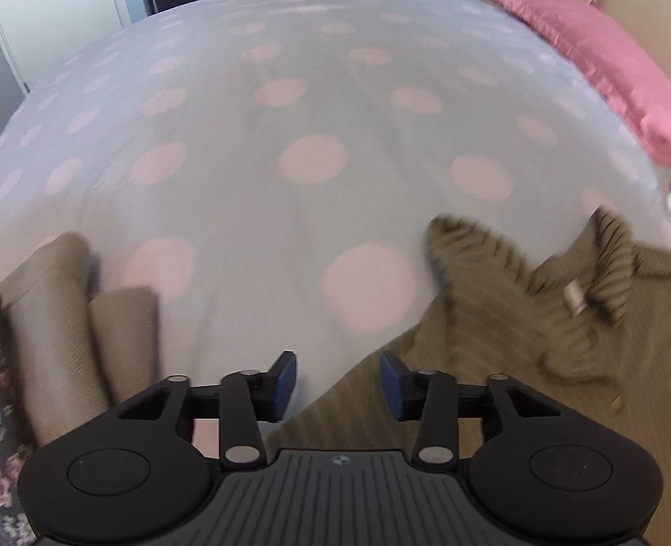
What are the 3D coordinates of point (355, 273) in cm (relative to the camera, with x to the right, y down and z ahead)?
(1.5, 0.0, 25.4)

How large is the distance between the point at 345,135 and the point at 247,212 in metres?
0.14

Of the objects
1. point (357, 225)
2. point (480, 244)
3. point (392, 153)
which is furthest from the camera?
point (392, 153)

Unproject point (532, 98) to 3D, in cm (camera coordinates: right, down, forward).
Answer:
(33.1, -29.8, 42.5)

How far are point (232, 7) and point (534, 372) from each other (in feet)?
3.21

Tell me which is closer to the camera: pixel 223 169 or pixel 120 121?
pixel 223 169

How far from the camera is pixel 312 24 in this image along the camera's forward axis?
528mm

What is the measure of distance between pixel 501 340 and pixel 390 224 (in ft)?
0.44

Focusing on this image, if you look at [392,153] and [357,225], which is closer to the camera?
[357,225]

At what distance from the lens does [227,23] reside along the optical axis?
553 millimetres

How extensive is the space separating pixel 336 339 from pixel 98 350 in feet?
0.56

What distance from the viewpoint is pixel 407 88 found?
1.305ft

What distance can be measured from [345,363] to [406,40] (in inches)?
23.09

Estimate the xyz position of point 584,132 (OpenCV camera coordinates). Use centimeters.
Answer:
(41.3, -23.8, 39.4)

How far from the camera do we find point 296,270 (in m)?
0.25

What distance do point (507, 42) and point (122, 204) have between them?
2.787ft

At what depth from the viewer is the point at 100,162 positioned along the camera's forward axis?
1.074 feet

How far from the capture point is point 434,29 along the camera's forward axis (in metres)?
0.55

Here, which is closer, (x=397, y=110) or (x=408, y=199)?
(x=408, y=199)

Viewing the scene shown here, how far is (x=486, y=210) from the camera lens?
292 mm

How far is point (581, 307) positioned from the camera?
0.23m

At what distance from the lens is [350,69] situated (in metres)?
0.42

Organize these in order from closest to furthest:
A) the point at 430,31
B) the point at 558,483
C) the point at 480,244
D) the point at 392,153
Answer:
1. the point at 558,483
2. the point at 480,244
3. the point at 392,153
4. the point at 430,31
